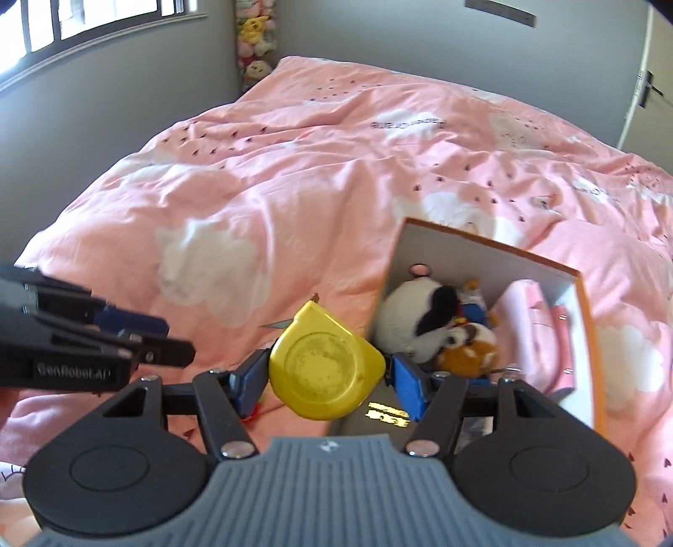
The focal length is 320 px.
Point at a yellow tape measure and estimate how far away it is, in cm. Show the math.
Location: (326, 370)
Opposite edges: (282, 332), (360, 403)
Span in the image = √((360 - 282)² + (403 - 332)²) = 105 px
Real span ≈ 4.5 cm
Depth = focal length · real span / span in the image = 320 · 4.5 / 105 = 13.7 cm
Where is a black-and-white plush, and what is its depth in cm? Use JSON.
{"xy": [414, 320], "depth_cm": 27.6}
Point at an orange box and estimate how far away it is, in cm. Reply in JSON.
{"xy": [586, 320], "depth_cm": 23.5}
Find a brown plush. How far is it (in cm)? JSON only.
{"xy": [471, 351], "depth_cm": 27.5}
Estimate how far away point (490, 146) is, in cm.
66.4
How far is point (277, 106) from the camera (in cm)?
73.5
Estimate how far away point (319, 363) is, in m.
0.128
